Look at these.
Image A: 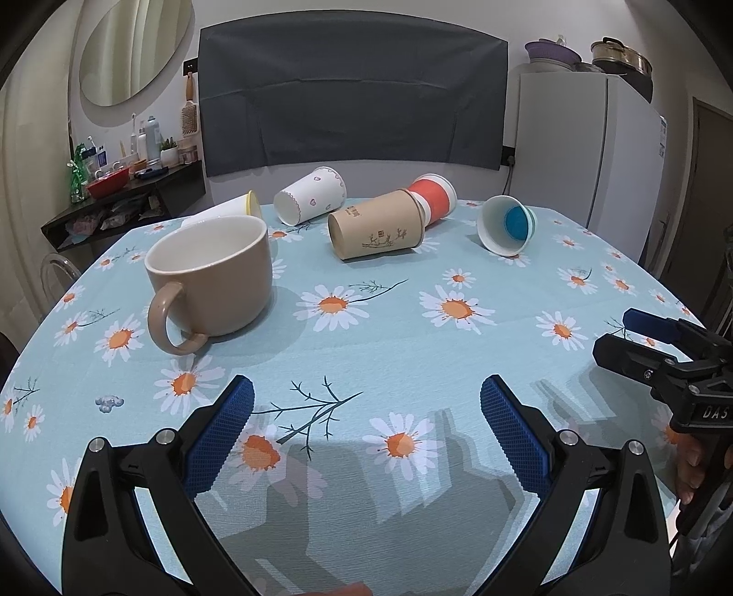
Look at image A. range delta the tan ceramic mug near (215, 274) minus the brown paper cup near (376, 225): -121 millimetres.
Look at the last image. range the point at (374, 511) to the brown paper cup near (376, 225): 240 millimetres.
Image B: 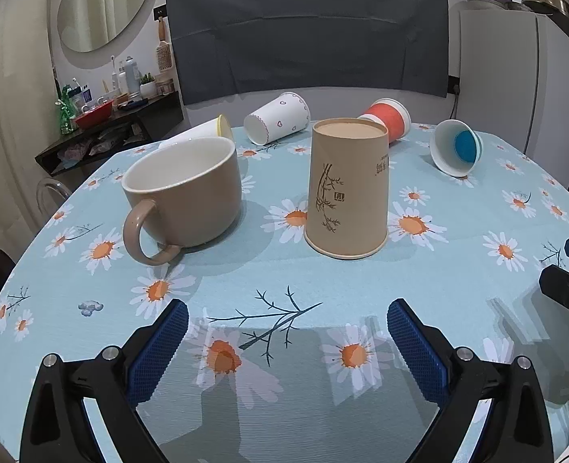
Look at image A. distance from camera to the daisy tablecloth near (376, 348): 194 millimetres.
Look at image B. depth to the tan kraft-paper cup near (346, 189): 152 millimetres.
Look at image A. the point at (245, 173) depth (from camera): 880 millimetres.
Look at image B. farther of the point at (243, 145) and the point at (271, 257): The point at (243, 145).
